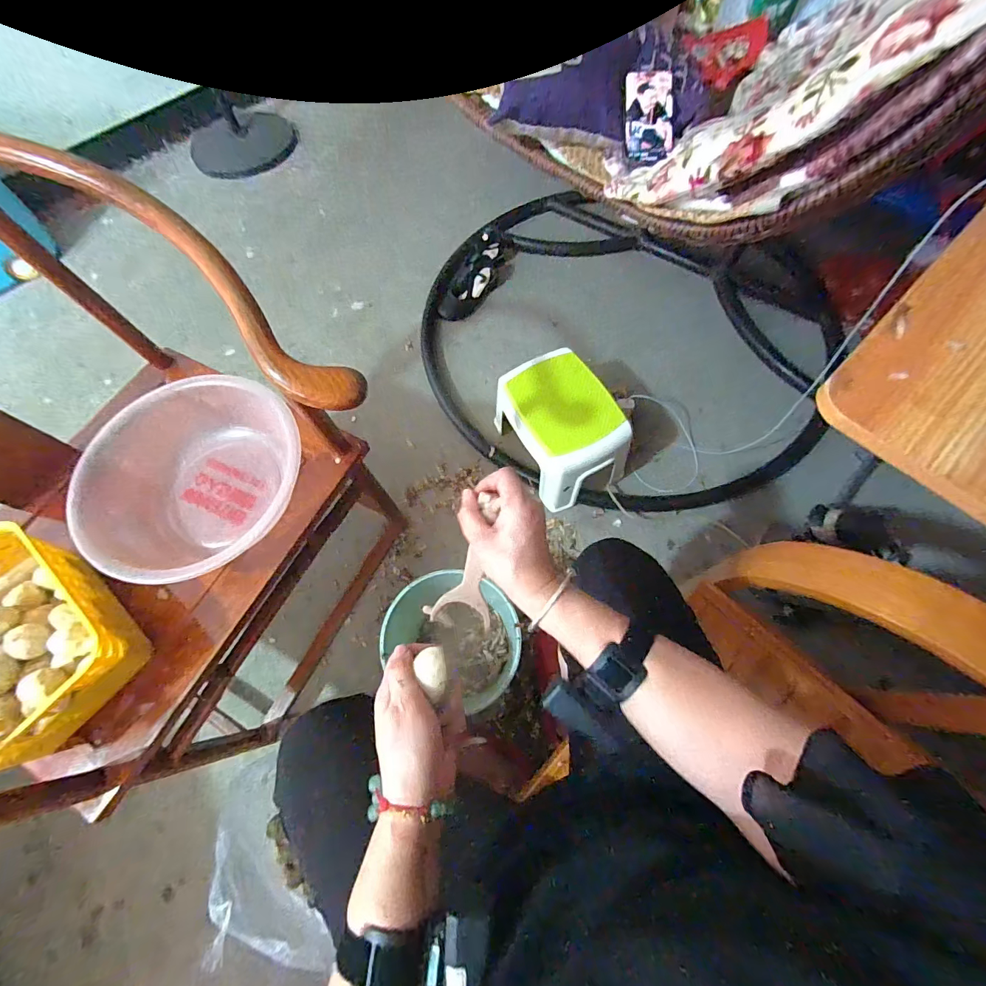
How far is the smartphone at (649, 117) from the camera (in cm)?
67.3
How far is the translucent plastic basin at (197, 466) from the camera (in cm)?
60.1
